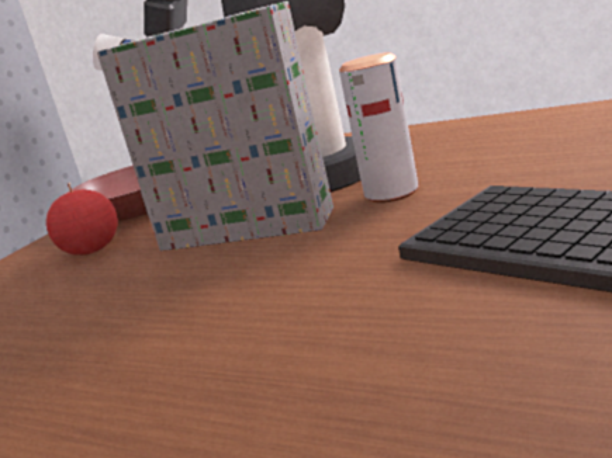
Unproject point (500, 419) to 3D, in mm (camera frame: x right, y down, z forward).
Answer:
(91, 89, 319)

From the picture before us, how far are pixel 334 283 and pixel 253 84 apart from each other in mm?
194

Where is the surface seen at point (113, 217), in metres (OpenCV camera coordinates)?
(-0.205, -0.013, 0.700)

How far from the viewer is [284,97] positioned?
57.6 centimetres

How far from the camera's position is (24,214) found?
1159mm

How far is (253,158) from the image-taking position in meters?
0.604

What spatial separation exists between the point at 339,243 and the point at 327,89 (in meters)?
0.216

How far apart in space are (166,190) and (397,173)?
220mm

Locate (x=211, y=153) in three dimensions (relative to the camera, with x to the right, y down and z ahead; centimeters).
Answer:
(-8.7, -6.9, 61.1)

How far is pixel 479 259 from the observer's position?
1.514 ft

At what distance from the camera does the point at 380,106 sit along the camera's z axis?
0.613 meters

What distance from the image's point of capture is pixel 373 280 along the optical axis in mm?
492

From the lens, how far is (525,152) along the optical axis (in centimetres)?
69.9

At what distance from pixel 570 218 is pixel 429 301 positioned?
0.121 metres

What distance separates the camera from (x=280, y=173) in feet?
1.981

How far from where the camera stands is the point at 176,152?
0.618 meters
